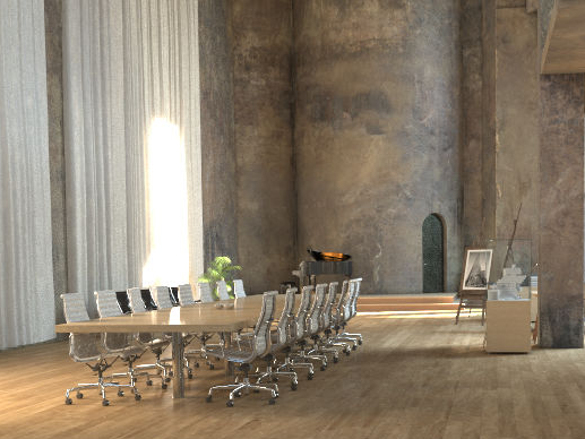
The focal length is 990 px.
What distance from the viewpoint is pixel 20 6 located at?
15.9 metres

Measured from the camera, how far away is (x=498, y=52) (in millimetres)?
21118

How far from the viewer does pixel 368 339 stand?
52.7ft

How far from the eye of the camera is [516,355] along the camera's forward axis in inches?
510

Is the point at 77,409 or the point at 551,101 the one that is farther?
the point at 551,101

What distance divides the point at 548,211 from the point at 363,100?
1460cm

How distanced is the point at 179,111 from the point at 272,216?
6675mm

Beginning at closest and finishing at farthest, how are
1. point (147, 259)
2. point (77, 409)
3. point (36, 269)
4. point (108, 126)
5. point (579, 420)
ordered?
point (579, 420) → point (77, 409) → point (36, 269) → point (108, 126) → point (147, 259)

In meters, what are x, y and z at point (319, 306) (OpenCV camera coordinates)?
(0.33, 1.04, 11.94)

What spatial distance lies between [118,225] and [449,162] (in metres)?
12.3

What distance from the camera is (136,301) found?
36.4 ft

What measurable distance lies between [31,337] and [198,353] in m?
4.01

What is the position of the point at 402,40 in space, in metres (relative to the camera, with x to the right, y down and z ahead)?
(3.06, -4.93, 28.21)

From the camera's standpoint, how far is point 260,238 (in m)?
29.3

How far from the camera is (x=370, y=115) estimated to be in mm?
28131

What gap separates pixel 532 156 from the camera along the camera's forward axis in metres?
20.9

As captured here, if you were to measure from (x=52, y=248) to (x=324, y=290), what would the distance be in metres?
6.67

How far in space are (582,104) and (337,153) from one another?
14.7 meters

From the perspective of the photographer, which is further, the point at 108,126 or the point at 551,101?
the point at 108,126

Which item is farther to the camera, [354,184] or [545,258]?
[354,184]

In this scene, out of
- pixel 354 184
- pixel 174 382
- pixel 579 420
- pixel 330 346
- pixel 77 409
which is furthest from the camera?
pixel 354 184

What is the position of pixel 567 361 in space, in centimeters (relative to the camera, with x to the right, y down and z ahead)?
(341, 175, 1211)

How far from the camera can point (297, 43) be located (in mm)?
30005
